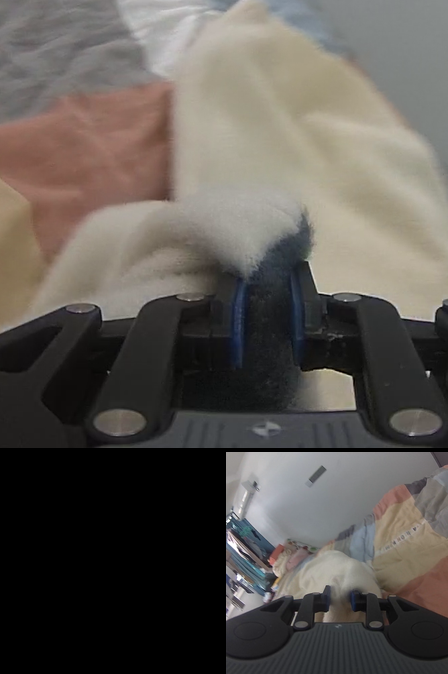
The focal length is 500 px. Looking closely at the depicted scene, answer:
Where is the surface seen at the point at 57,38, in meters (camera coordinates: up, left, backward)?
(0.132, 0.125, -0.339)

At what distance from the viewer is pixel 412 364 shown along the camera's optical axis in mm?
77

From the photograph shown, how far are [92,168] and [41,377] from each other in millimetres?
236

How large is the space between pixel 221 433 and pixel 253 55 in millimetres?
422

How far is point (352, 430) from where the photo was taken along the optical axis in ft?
0.203

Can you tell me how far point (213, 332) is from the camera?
0.099m

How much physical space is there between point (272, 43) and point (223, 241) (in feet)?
1.272

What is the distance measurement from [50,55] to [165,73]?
0.350 feet

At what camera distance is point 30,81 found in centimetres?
30.4

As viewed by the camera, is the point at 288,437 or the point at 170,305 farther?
the point at 170,305

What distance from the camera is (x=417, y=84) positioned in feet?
5.334

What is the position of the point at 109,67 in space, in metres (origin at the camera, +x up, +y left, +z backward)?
(0.115, 0.088, -0.359)

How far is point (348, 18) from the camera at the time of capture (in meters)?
1.675

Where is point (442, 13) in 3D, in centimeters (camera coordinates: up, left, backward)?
(70.4, -73.9, -148.9)

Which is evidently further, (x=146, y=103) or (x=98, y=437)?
(x=146, y=103)

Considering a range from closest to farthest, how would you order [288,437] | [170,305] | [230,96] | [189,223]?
1. [288,437]
2. [170,305]
3. [189,223]
4. [230,96]

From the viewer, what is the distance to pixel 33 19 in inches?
12.94

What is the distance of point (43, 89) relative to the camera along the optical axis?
308 mm

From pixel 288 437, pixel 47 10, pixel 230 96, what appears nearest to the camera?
pixel 288 437

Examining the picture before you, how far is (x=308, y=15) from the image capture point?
756 millimetres

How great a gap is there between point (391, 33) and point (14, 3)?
1.574 meters

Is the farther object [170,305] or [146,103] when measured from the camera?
[146,103]
